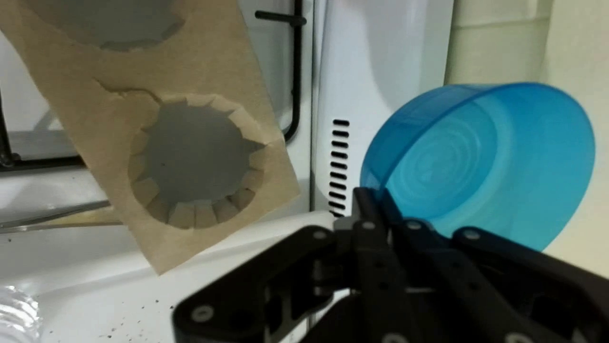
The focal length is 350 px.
**Determine the distance from the bowl near (481, 162) to the spot at pixel (82, 112). Roughly is fine.**
0.22 m

**What depth would a depth sensor at the camera report for the bowl near (481, 162)? Roughly is fine.**
0.21 m

**Ranking the spot at pixel (312, 287) and the spot at pixel (82, 112) by distance from the camera, which comes out farther?**
The spot at pixel (82, 112)

**How far away from the viewer does the spot at pixel (167, 116) sit? Roughly is fine.**
0.27 m

**Camera-to-spot at pixel (180, 296) range? Roughly is fine.**
0.29 m

